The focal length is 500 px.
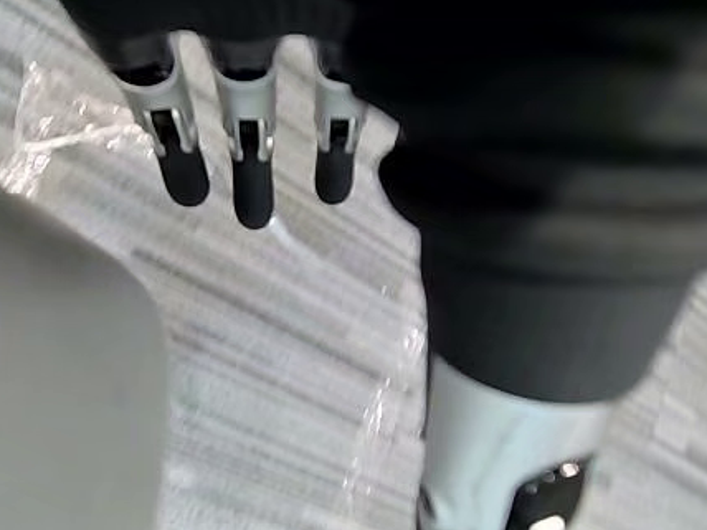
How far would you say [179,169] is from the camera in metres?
0.165

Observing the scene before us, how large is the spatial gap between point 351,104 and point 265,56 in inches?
1.00

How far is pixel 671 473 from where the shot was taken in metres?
1.004

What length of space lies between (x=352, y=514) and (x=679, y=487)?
737 mm

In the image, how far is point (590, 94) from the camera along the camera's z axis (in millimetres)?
52

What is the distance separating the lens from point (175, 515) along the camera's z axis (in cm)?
53.1

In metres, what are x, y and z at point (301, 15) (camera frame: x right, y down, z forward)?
(-0.008, -0.035, 0.073)

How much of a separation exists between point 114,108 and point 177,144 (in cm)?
46.3

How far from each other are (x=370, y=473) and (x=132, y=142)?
51.4cm

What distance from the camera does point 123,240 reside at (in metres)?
0.534

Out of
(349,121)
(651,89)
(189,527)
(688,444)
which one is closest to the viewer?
(651,89)

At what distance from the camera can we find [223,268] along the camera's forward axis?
1.938ft

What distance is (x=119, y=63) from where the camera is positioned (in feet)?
0.377

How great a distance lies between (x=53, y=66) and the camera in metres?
0.518

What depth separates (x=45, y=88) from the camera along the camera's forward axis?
512 millimetres

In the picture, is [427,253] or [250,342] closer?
[427,253]

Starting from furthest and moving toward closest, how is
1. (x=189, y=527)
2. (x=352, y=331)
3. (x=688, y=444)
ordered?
(x=688, y=444)
(x=352, y=331)
(x=189, y=527)

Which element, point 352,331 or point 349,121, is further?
point 352,331

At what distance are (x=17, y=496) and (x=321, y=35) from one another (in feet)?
0.639

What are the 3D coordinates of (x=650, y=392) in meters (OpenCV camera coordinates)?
(0.555, 0.242, 0.993)

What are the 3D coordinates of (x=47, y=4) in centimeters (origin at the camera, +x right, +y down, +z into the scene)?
(-32.6, -27.7, 52.3)

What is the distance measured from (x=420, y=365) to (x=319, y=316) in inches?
7.00

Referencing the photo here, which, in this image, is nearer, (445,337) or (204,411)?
(445,337)
